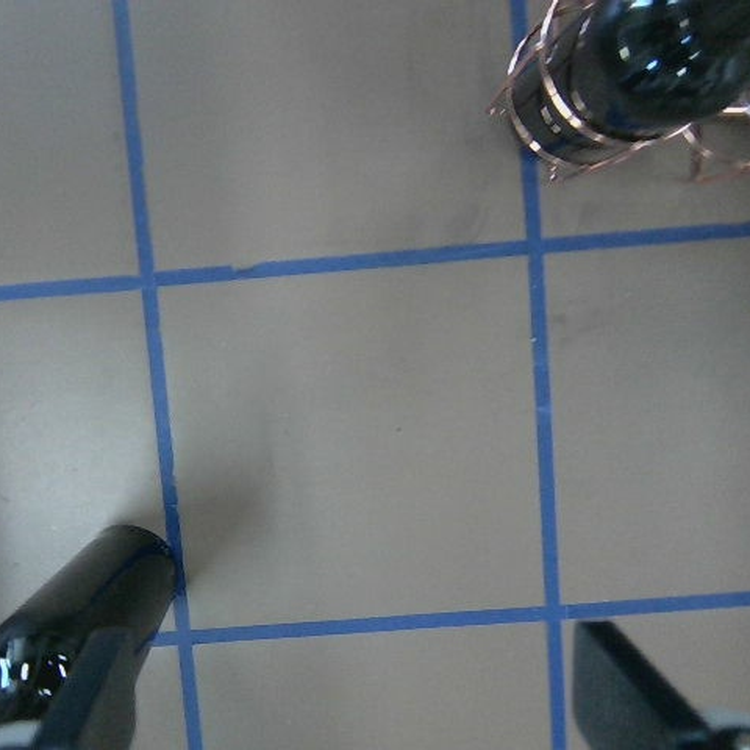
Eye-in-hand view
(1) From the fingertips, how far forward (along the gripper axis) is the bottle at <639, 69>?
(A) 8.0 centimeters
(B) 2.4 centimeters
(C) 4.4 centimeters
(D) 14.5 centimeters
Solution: (D) 14.5 centimeters
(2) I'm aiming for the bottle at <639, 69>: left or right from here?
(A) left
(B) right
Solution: (B) right
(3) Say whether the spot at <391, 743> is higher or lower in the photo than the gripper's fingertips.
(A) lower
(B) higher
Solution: (A) lower
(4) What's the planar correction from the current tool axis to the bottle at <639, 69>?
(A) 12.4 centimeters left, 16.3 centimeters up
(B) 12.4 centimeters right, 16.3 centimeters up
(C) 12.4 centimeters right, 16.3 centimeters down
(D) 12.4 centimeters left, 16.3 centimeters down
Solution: (B) 12.4 centimeters right, 16.3 centimeters up
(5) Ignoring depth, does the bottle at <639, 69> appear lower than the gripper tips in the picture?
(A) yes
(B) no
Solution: (B) no
